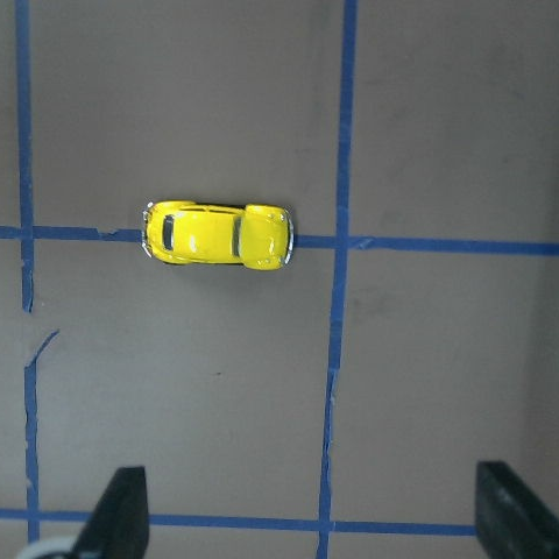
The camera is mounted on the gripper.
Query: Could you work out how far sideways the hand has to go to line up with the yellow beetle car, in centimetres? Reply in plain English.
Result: That's 2.5 centimeters to the left.
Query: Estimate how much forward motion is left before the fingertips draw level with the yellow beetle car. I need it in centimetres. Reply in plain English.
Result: 24.3 centimeters ahead.
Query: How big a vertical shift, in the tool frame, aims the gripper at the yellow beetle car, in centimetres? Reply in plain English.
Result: Offset is 6.8 centimeters up.
